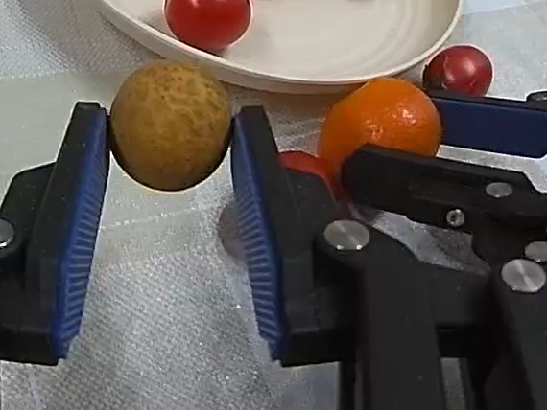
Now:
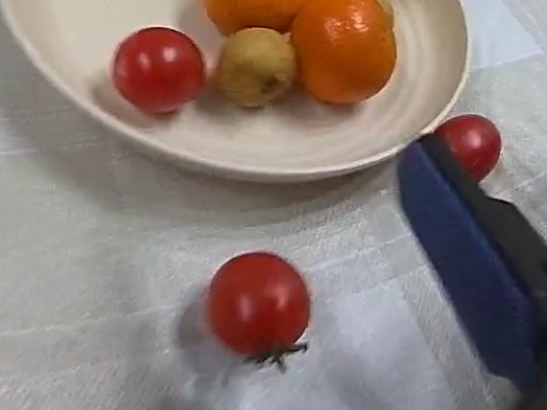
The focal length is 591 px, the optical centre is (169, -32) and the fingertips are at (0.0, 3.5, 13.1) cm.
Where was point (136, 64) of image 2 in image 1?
[187, 2]
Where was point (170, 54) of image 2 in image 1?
out of view
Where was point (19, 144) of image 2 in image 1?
[63, 64]
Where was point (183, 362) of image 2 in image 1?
[228, 254]
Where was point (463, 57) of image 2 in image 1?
[456, 1]
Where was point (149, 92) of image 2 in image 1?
[203, 27]
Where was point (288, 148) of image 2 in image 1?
[315, 69]
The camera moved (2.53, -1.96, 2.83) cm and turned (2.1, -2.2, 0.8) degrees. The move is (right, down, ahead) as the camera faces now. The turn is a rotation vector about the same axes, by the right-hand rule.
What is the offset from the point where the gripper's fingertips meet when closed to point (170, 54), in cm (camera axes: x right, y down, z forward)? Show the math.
Same point in image 1: out of view, so can't triangulate
Depth by eye ~ 23.0 cm
Right of the camera = (x - centre x) * depth / focal length = (170 - 169) * 23.0 / 591 = 0.0 cm
Down from the camera = (y - centre y) * depth / focal length = (54 - (-32)) * 23.0 / 591 = 3.3 cm
From the fingertips = (right, down, depth) - fingertips = (0.0, 3.3, 23.0) - (0.0, 3.5, 13.1) = (0.0, -0.2, 9.9) cm
Is that point where the fingertips would close? no
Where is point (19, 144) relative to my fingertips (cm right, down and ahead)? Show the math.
Same point in image 1: (63, 64)
Lens distortion: too large to triangulate
Depth by eye ~ 22.9 cm
Right of the camera ~ -6.1 cm
Down from the camera ~ 7.2 cm
From the fingertips = (right, down, depth) - fingertips = (-6.1, 7.2, 22.9) - (0.0, 3.5, 13.1) = (-6.1, 3.7, 9.8) cm
Is that point where the fingertips would close? no
